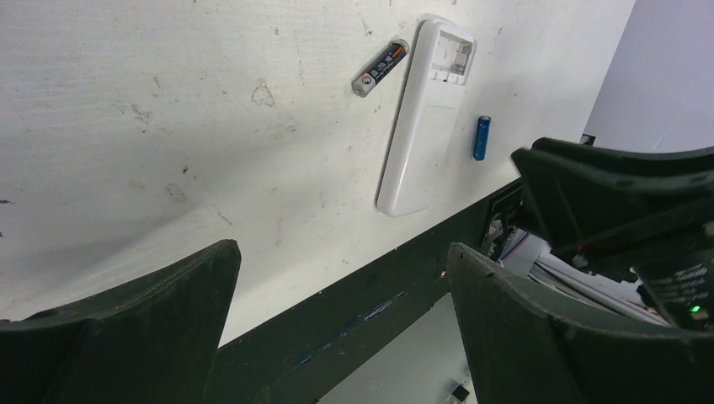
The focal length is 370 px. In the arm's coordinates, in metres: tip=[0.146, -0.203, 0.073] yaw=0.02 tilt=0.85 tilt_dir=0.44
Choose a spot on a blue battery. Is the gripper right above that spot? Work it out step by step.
Blue battery: pixel (484, 121)
Where the gripper would land: (254, 190)
Error right in the picture ≈ 0.233 m
Error up in the picture ≈ -0.020 m (as if seen from straight overhead; perspective puts the point's pixel above the landing spot)
Picture right, in the arm's axes = (cos(yaw), sin(yaw)) = (cos(0.02), sin(0.02)) = (1.000, 0.020)
Picture up, in the arm's axes = (-sin(yaw), cos(yaw)) = (-0.020, 1.000)
Move = error right * picture right + error up * picture up = 0.233 * (1.000, 0.020) + (-0.020) * (-0.020, 1.000) = (0.233, -0.015) m
Target = tip + move = (0.146, -0.203) + (0.233, -0.015) = (0.379, -0.218) m
Distance to move = sqrt(0.233^2 + (-0.015)^2) = 0.233 m
Lined up (within 0.02 m)? 0.233 >= 0.02, so no
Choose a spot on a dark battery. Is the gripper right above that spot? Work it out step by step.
Dark battery: pixel (395, 52)
Where the gripper would land: (254, 190)
Error right in the picture ≈ 0.096 m
Error up in the picture ≈ 0.057 m
Picture right, in the arm's axes = (cos(yaw), sin(yaw)) = (cos(0.02), sin(0.02)) = (1.000, 0.020)
Picture up, in the arm's axes = (-sin(yaw), cos(yaw)) = (-0.020, 1.000)
Move = error right * picture right + error up * picture up = 0.096 * (1.000, 0.020) + 0.057 * (-0.020, 1.000) = (0.095, 0.059) m
Target = tip + move = (0.146, -0.203) + (0.095, 0.059) = (0.241, -0.144) m
Distance to move = sqrt(0.095^2 + 0.059^2) = 0.112 m
Lined up (within 0.02 m)? 0.112 >= 0.02, so no
